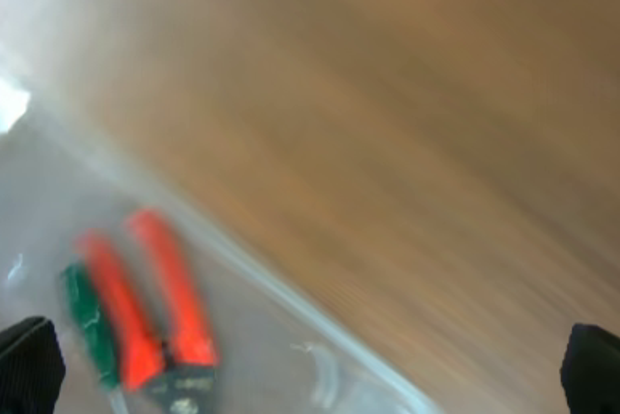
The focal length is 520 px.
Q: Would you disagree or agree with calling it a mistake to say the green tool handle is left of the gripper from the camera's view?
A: Disagree
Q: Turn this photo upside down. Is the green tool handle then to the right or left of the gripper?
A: Right
